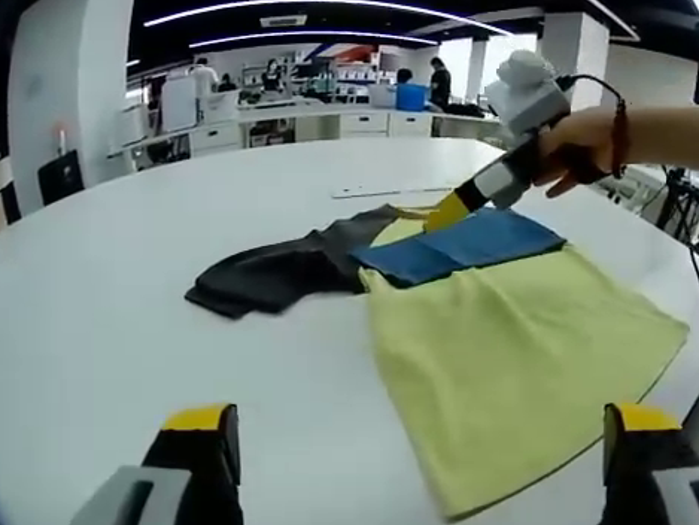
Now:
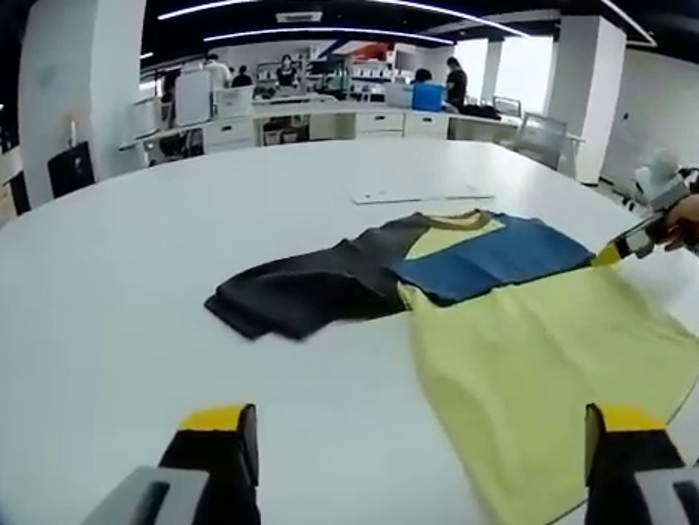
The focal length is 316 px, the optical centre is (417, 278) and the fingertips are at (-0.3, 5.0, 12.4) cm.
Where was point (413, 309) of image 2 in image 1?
[371, 291]
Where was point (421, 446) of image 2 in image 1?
[371, 418]
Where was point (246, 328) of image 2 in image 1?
[228, 309]
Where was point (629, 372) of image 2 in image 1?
[596, 349]
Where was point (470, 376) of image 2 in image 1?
[422, 353]
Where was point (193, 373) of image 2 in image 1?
[174, 357]
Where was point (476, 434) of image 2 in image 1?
[425, 408]
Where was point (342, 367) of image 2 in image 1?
[306, 345]
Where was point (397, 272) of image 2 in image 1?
[359, 258]
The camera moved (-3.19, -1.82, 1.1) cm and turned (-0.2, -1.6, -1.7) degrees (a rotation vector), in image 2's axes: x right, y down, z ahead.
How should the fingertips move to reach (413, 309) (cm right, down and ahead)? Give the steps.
Match in image 1: (371, 291)
Lens distortion: small
With the camera's turn undone = (371, 291) rotated by (0.2, 1.6, 1.7) degrees = (380, 289)
Disparity in x = 380 - 413 = -33 px
Pixels from centre = 380 - 417 = -37 px
Depth = (focal length × move right - pixels from centre × move ahead) / disparity = (316 × (-3.19) - (-37) × 1.1) / (-33) = (-1008.04 - (-40.7)) / (-33) = -967.34 / (-33) = 29.3 cm
Right of the camera = (x - centre x) × depth / focal length = (413 - 417) × 29.3 / 316 = -0.4 cm
Down from the camera = (y - centre y) × depth / focal length = (309 - 278) × 29.3 / 316 = 2.9 cm
Offset = (right, down, depth) - fingertips = (-0.4, 2.9, 29.3) - (-0.3, 5.0, 12.4) = (-0.1, -2.1, 16.9) cm
Is that point where the fingertips would close? no
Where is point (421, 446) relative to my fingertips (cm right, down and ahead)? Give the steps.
Match in image 1: (371, 418)
Lens distortion: too large to triangulate
Estimated depth ≈ 19.1 cm
Right of the camera ≈ 0.2 cm
Down from the camera ≈ 11.3 cm
Offset = (right, down, depth) - fingertips = (0.2, 11.3, 19.1) - (-0.3, 5.0, 12.4) = (0.5, 6.3, 6.7) cm
Is that point where the fingertips would close? no
